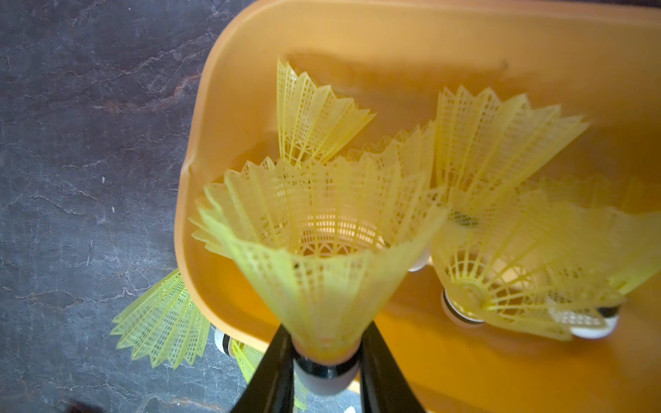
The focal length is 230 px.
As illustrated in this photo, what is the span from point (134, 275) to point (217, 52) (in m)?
0.208

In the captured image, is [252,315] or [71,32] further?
[71,32]

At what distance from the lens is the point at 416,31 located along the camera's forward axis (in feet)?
0.359

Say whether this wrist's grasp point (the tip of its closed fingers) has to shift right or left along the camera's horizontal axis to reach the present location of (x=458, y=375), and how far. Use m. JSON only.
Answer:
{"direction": "right", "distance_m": 0.068}

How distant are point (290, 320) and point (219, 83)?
0.118 m

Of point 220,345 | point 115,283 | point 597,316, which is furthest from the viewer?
point 115,283

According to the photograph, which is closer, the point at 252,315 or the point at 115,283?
the point at 252,315

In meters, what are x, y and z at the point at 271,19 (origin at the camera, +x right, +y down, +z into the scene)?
(-0.028, -0.087, 0.118)

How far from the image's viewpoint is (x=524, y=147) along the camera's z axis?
0.333 ft

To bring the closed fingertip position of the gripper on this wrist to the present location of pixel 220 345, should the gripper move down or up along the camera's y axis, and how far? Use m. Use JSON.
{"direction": "down", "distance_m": 0.047}

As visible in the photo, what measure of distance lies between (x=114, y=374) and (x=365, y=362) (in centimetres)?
28.3

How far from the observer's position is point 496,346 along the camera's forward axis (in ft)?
0.468

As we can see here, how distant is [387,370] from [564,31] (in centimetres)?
13.6

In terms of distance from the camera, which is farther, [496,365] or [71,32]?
[71,32]

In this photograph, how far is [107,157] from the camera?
0.222 meters

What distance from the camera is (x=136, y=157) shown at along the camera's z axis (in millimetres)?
214

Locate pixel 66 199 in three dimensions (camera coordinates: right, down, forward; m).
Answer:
(-0.262, -0.002, 0.234)

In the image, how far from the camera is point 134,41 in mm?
213

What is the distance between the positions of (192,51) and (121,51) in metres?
0.079

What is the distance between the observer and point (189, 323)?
0.537 feet

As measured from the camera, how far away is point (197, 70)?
0.653 feet

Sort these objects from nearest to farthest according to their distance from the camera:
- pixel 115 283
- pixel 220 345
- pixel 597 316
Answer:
pixel 597 316
pixel 220 345
pixel 115 283

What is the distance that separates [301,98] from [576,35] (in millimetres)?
116

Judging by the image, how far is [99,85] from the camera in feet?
0.732

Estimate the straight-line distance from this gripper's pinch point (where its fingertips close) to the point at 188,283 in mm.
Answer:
81

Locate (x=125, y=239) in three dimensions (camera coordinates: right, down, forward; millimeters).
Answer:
(-189, 33, 219)

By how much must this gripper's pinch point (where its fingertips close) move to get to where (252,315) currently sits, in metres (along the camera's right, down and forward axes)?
(-0.041, 0.008, 0.033)
